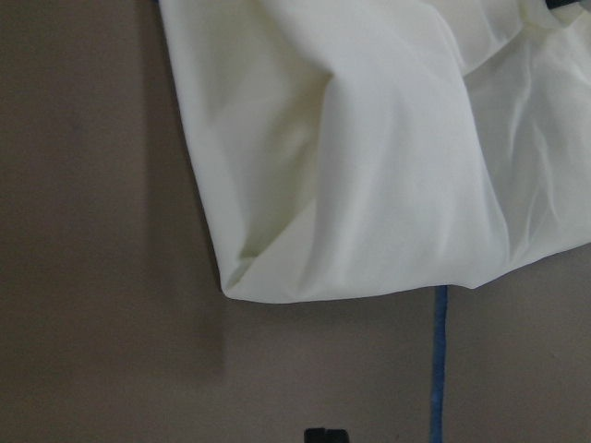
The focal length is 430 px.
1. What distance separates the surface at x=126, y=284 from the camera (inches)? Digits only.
7.0
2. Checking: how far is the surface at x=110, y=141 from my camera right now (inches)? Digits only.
7.0
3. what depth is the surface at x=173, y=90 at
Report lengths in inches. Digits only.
7.5
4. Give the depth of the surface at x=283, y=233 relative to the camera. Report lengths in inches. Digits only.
8.1
